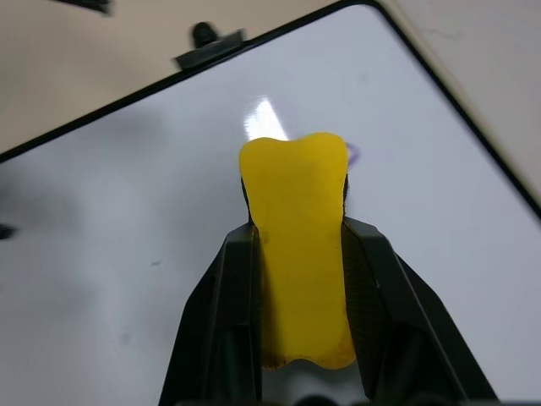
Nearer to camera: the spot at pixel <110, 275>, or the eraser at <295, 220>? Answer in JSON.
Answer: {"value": "eraser at <295, 220>"}
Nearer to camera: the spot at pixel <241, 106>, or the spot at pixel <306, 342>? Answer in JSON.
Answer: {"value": "spot at pixel <306, 342>"}
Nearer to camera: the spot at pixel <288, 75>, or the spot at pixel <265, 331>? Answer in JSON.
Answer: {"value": "spot at pixel <265, 331>"}
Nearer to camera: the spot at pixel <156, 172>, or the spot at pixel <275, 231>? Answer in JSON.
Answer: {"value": "spot at pixel <275, 231>"}
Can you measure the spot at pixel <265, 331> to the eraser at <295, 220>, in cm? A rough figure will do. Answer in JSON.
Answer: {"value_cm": 3}
